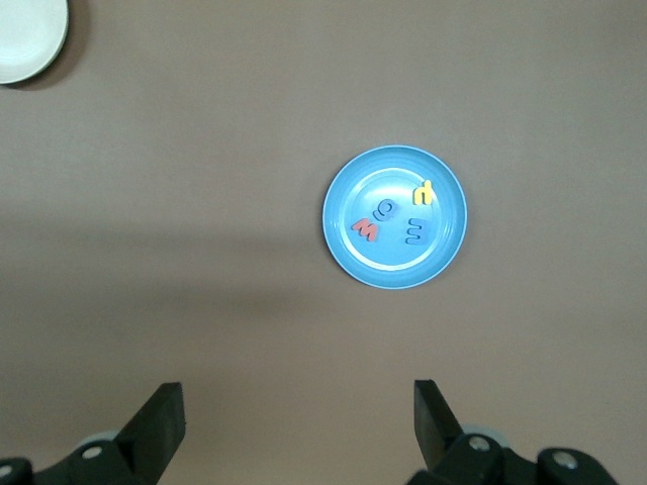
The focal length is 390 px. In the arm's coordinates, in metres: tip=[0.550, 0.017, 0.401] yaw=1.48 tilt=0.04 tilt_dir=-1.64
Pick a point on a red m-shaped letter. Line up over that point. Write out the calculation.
Red m-shaped letter: pixel (367, 229)
Going straight down, the gripper lands at: (326, 252)
Offset right in the picture ≈ 0.059 m
Offset up in the picture ≈ 0.033 m
Picture right, in the arm's axes = (cos(yaw), sin(yaw)) = (cos(1.48), sin(1.48)) = (0.091, 0.996)
Picture up, in the arm's axes = (-sin(yaw), cos(yaw)) = (-0.996, 0.091)
Move = offset right · picture right + offset up · picture up = 0.059 · (0.091, 0.996) + 0.033 · (-0.996, 0.091) = (-0.027, 0.062) m
Target = tip + move = (0.550, 0.017) + (-0.027, 0.062) = (0.523, 0.079) m
Distance to move = √((-0.027)² + 0.062²) = 0.068 m
Lined up already (within 0.02 m)? 0.068 ≥ 0.02, so no
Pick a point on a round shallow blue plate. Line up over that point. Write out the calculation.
Round shallow blue plate: pixel (394, 204)
Going straight down, the gripper lands at: (326, 252)
Offset right in the picture ≈ 0.097 m
Offset up in the picture ≈ 0.068 m
Picture right, in the arm's axes = (cos(yaw), sin(yaw)) = (cos(1.48), sin(1.48)) = (0.091, 0.996)
Picture up, in the arm's axes = (-sin(yaw), cos(yaw)) = (-0.996, 0.091)
Move = offset right · picture right + offset up · picture up = 0.097 · (0.091, 0.996) + 0.068 · (-0.996, 0.091) = (-0.059, 0.103) m
Target = tip + move = (0.550, 0.017) + (-0.059, 0.103) = (0.491, 0.120) m
Distance to move = √((-0.059)² + 0.103²) = 0.119 m
Lined up already (within 0.02 m)? 0.119 ≥ 0.02, so no
